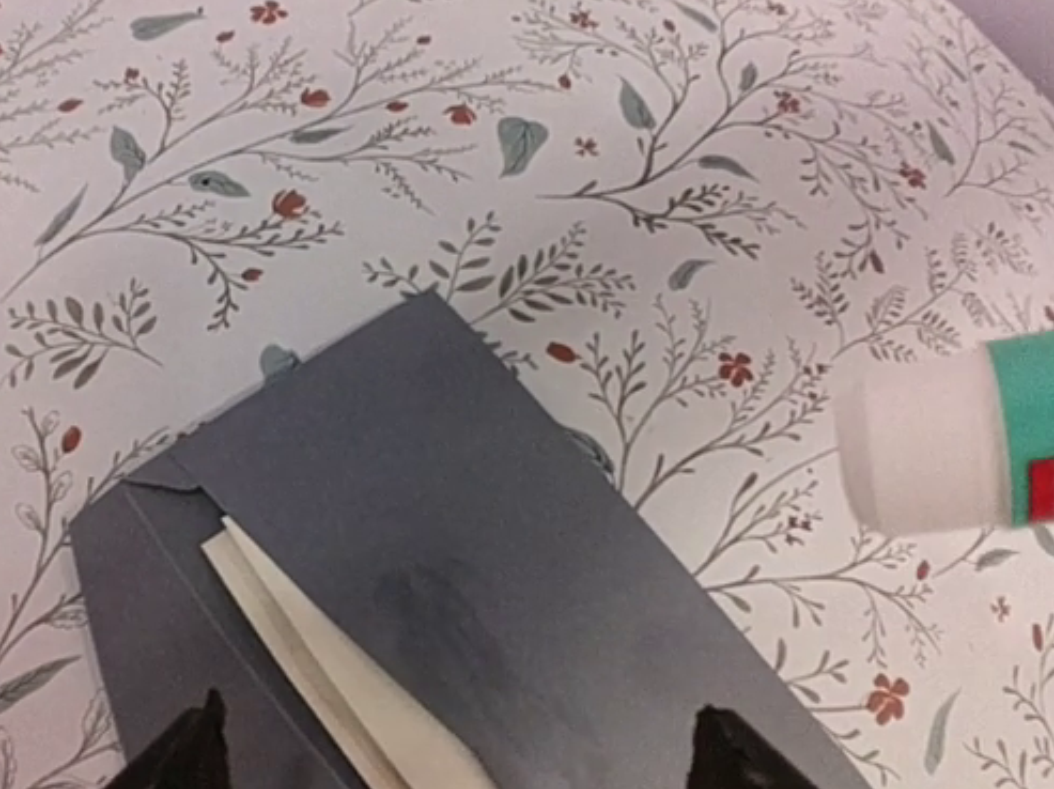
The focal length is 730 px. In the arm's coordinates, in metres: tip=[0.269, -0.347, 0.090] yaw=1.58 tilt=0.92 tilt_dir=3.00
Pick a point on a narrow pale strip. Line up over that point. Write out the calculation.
Narrow pale strip: at (358, 702)
Going straight down, the gripper lands at: (404, 737)
Gap right in the picture ≈ -0.011 m
Gap up in the picture ≈ 0.008 m
Picture right, in the arm's axes = (cos(yaw), sin(yaw)) = (cos(1.58), sin(1.58)) = (-0.009, 1.000)
Picture up, in the arm's axes = (-sin(yaw), cos(yaw)) = (-1.000, -0.009)
Move = gap right · picture right + gap up · picture up = -0.011 · (-0.009, 1.000) + 0.008 · (-1.000, -0.009) = (-0.008, -0.011) m
New position = tip + move = (0.269, -0.347) + (-0.008, -0.011) = (0.261, -0.358) m
Length of the move = √((-0.008)² + (-0.011)²) = 0.014 m
Lined up before moving (within 0.02 m)? 0.014 < 0.02, so yes
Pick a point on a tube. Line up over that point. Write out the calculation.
Tube: at (988, 445)
Going straight down, the gripper lands at: (404, 737)
Gap right in the picture ≈ 0.048 m
Gap up in the picture ≈ 0.028 m
Picture right, in the arm's axes = (cos(yaw), sin(yaw)) = (cos(1.58), sin(1.58)) = (-0.009, 1.000)
Picture up, in the arm's axes = (-sin(yaw), cos(yaw)) = (-1.000, -0.009)
Move = gap right · picture right + gap up · picture up = 0.048 · (-0.009, 1.000) + 0.028 · (-1.000, -0.009) = (-0.028, 0.048) m
New position = tip + move = (0.269, -0.347) + (-0.028, 0.048) = (0.241, -0.299) m
Length of the move = √((-0.028)² + 0.048²) = 0.056 m
Lined up before moving (within 0.02 m)? 0.056 ≥ 0.02, so no
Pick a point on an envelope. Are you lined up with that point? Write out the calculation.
Envelope: at (486, 563)
Going straight down, the gripper lands at: (404, 737)
Gap right in the picture ≈ 0.021 m
Gap up in the picture ≈ 0.045 m
Picture right, in the arm's axes = (cos(yaw), sin(yaw)) = (cos(1.58), sin(1.58)) = (-0.009, 1.000)
Picture up, in the arm's axes = (-sin(yaw), cos(yaw)) = (-1.000, -0.009)
Move = gap right · picture right + gap up · picture up = 0.021 · (-0.009, 1.000) + 0.045 · (-1.000, -0.009) = (-0.045, 0.021) m
New position = tip + move = (0.269, -0.347) + (-0.045, 0.021) = (0.224, -0.326) m
Length of the move = √((-0.045)² + 0.021²) = 0.050 m
Lined up (within 0.02 m)? 0.050 ≥ 0.02, so no
